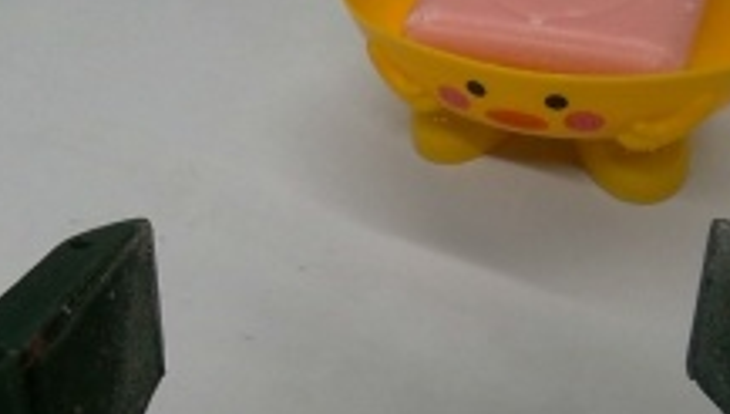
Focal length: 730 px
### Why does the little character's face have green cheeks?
Its cheeks are pink, not green.

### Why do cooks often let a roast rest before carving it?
Resting helps the meat hold on to its juices when it is cut.

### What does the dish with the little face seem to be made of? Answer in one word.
Plastic

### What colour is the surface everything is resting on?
Whitish grey

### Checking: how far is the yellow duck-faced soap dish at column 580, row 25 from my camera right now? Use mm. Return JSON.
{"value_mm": 190}

